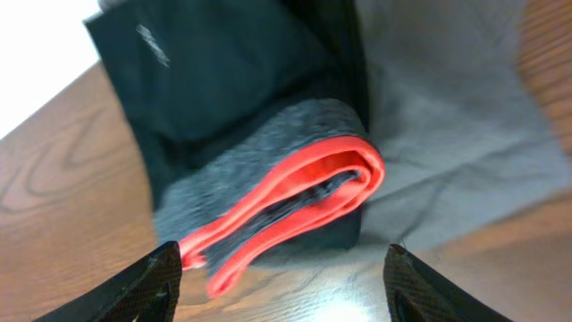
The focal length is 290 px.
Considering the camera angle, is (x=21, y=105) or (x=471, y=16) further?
(x=21, y=105)

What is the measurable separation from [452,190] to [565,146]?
8.5cm

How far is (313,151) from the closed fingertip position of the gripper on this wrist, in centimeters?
8.0

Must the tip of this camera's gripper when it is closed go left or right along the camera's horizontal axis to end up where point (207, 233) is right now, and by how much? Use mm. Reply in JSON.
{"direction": "left", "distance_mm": 49}

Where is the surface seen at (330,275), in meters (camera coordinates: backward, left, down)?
(-0.263, -0.043, 0.105)

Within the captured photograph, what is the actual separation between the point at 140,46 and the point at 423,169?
0.808 feet

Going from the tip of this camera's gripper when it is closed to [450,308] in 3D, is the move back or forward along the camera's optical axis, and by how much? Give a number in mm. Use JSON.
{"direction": "back", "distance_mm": 35}

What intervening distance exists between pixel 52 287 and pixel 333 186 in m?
0.486

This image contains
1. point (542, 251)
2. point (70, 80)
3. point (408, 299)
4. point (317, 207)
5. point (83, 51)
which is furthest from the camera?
point (70, 80)

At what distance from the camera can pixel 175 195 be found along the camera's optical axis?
0.731 ft

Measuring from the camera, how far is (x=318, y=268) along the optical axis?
266mm

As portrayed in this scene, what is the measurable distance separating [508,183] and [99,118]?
0.442m

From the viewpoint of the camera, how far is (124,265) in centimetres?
36.9

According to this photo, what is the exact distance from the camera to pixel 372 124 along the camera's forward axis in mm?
203

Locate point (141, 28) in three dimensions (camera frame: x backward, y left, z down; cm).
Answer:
(-24.6, 12.1, -11.3)

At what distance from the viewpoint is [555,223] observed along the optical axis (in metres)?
0.199

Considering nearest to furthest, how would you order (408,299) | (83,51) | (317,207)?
(408,299), (317,207), (83,51)

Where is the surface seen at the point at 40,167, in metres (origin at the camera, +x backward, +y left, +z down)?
(-0.439, 0.371, 0.012)

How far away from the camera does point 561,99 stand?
19.5 centimetres

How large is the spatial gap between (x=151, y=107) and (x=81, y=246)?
28.4cm

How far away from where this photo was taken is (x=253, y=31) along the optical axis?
0.682 ft

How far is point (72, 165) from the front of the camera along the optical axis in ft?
1.339

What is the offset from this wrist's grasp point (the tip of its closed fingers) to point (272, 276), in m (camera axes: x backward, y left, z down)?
(-0.191, 0.011, 0.081)

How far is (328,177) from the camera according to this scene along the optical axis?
0.176 m

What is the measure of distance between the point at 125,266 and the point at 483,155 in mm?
402

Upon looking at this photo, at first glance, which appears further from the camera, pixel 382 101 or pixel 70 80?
pixel 70 80
